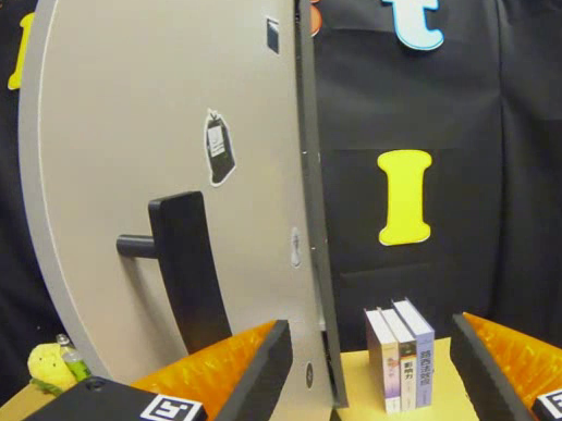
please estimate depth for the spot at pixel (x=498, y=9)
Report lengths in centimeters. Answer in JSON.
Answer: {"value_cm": 79.6}
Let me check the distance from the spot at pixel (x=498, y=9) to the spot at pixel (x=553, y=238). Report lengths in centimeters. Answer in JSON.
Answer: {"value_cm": 84.7}
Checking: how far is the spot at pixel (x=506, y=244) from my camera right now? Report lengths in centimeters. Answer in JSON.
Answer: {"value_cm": 91.5}
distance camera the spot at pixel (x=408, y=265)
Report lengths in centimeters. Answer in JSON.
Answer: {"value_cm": 98.6}
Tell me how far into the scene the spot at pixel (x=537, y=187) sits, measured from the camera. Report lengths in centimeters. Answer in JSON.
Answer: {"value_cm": 80.2}
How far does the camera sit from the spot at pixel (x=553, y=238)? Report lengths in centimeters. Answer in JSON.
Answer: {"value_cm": 76.0}
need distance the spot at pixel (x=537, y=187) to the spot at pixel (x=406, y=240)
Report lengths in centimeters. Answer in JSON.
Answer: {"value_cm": 42.0}
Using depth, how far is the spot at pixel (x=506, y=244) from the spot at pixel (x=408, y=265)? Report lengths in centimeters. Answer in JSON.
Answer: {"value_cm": 31.5}
